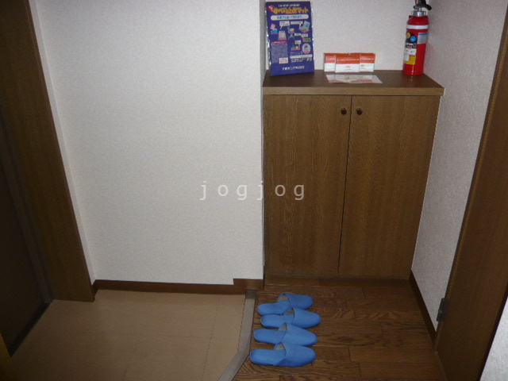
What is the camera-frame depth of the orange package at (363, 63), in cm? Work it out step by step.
Opposite edges: (350, 54), (375, 54)
Real size across the line of sight ≈ 11.5 cm
Size in pixels = 375 - 350 = 25 px
Focal length ≈ 410 px
Distance = focal length · real size / size in pixels = 410 · 11.5 / 25 = 188.6 cm
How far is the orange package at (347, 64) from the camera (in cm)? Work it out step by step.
Opposite edges: (335, 63), (359, 63)
Real size across the line of sight ≈ 11.3 cm
Size in pixels = 359 - 335 = 24 px
Distance = focal length · real size / size in pixels = 410 · 11.3 / 24 = 193.0 cm
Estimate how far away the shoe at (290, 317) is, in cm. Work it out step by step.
Opposite edges: (261, 318), (321, 319)
Real size across the line of sight ≈ 26.1 cm
Size in pixels = √((321 - 261)² + (319 - 318)²) = 60 px
Distance = focal length · real size / size in pixels = 410 · 26.1 / 60 = 178.3 cm
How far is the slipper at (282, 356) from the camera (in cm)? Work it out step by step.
Opposite edges: (250, 352), (316, 356)
Real size across the line of sight ≈ 25.6 cm
Size in pixels = √((316 - 250)² + (356 - 352)²) = 66 px
Distance = focal length · real size / size in pixels = 410 · 25.6 / 66 = 159.0 cm
